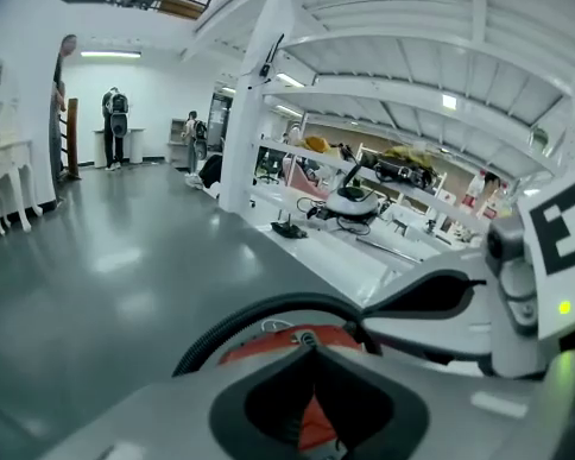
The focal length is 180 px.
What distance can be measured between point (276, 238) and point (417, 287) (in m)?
1.733

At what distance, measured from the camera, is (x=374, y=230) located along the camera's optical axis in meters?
1.211

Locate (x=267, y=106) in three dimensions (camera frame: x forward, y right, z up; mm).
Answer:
(1476, -194, 1101)

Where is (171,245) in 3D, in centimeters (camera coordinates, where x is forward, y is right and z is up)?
(115.1, -80.3, -8.8)

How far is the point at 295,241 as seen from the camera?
1.848 metres

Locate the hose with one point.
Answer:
(235, 323)

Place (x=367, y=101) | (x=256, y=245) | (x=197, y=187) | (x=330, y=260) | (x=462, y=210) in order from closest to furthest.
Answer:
(x=462, y=210) < (x=367, y=101) < (x=256, y=245) < (x=330, y=260) < (x=197, y=187)

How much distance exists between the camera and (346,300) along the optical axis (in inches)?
39.73

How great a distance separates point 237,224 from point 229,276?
71.8 cm

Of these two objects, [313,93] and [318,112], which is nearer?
[313,93]

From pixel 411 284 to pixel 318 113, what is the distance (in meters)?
2.009

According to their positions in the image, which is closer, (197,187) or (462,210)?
(462,210)

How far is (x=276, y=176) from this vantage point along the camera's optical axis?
5.413 m

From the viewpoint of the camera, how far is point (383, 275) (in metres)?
1.589

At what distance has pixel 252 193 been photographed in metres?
1.671

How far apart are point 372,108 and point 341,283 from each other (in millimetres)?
1311

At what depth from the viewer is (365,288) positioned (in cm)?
134.8

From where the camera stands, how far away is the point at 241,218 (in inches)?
70.09
